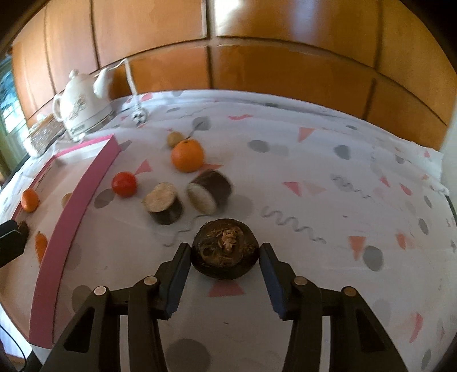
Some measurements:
The dark round fruit located at (224, 251) has a width of 4.3 centimetres.
The real width of the orange located at (188, 154) is roughly 3.8 centimetres.
Weighing the dark round fruit located at (224, 251) against the red fruit located at (124, 186) for camera distance, the nearer is the dark round fruit.
